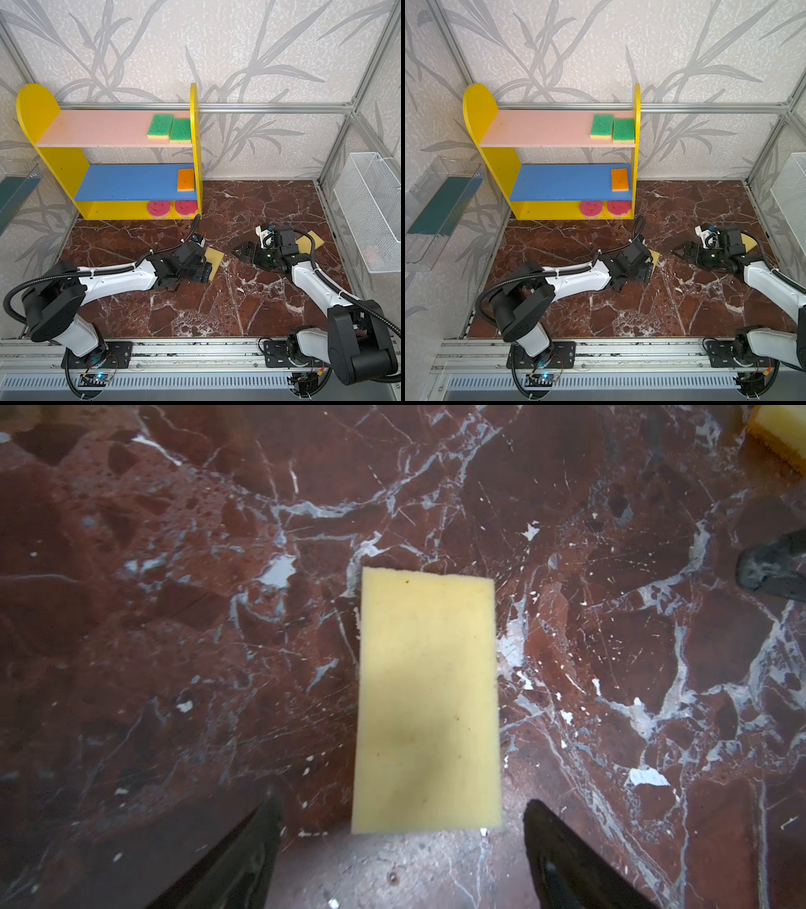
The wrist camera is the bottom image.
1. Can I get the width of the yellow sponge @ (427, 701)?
7.0 centimetres
